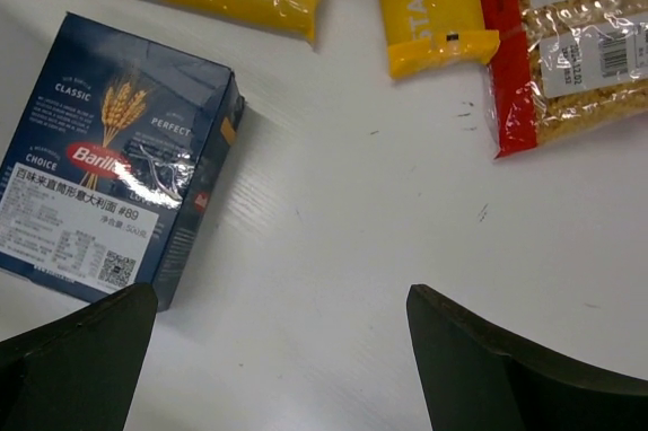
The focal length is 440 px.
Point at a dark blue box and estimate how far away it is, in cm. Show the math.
Pixel: (97, 202)
Edges: (62, 292), (158, 45)
Size in pixels = sqrt((158 - 62)^2 + (292 - 45)^2) = 265 px
Actual size ≈ 19.5 cm
Distance = focal length * actual size / size in pixels = 440 * 19.5 / 265 = 32.4 cm
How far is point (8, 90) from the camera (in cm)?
40.2
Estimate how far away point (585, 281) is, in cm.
38.1
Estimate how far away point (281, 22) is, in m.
0.384
